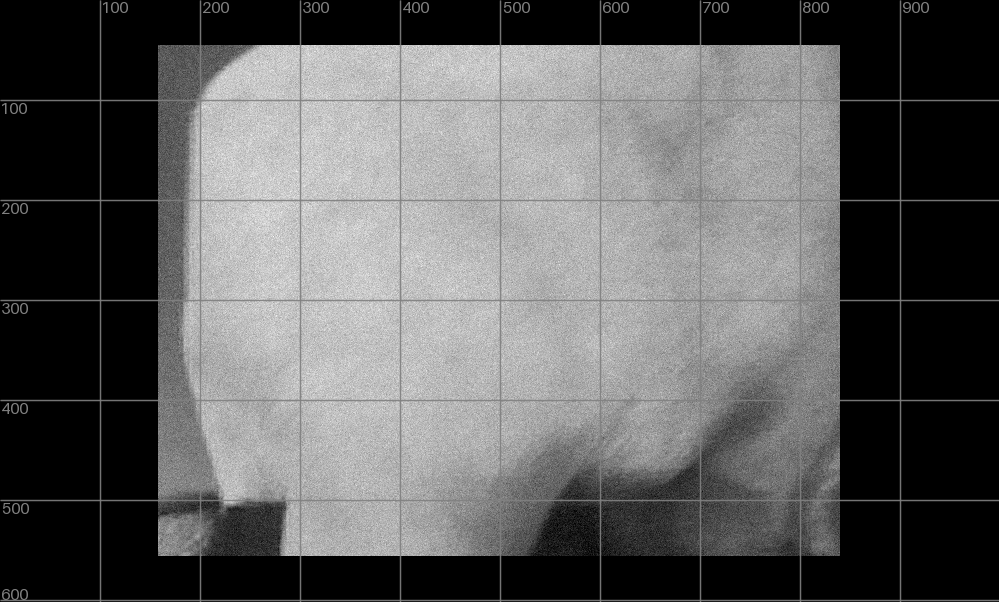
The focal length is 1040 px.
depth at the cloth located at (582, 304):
11.3 centimeters.
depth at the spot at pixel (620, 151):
12.0 centimeters.
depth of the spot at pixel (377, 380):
10.1 centimeters.
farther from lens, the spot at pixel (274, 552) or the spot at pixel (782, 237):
The spot at pixel (782, 237).
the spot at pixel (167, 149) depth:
15.5 centimeters.
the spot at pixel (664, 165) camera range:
12.6 centimeters.
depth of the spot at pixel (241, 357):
10.9 centimeters.
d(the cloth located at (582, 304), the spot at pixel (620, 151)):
1.9 centimeters.
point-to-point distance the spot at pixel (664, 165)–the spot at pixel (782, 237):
2.3 centimeters.
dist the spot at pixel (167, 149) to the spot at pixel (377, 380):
7.3 centimeters.
